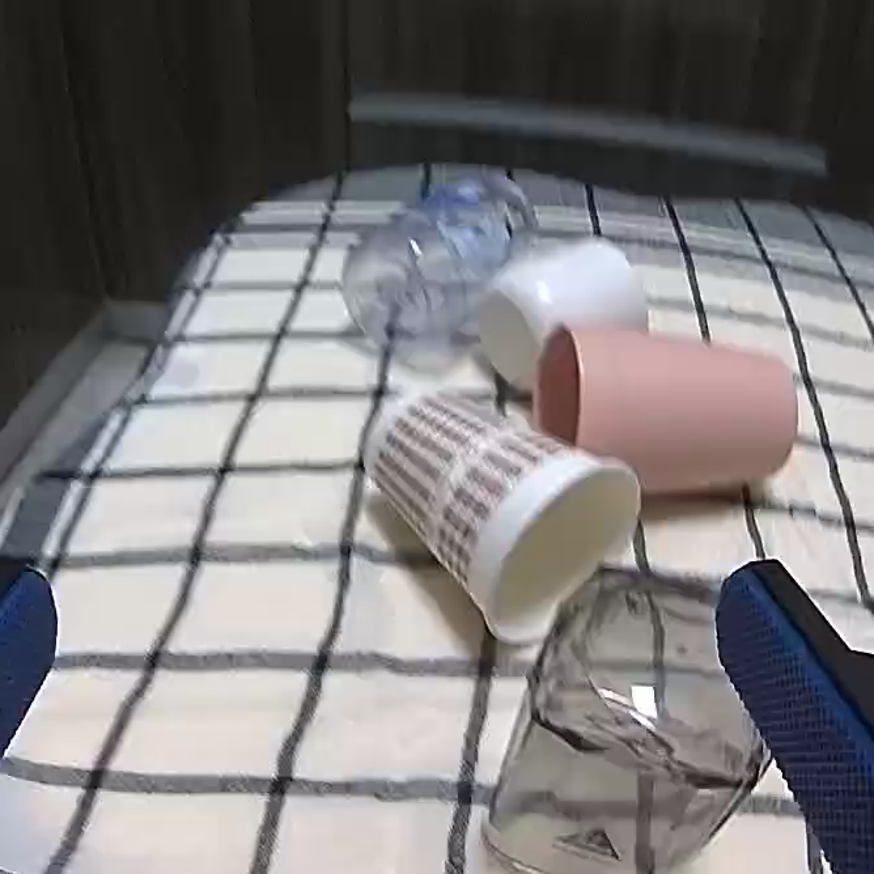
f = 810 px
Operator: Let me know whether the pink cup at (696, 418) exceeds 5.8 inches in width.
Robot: no
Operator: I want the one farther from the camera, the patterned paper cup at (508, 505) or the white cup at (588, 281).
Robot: Farther: the white cup
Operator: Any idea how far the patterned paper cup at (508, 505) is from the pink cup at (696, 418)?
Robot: I get 4.1 inches.
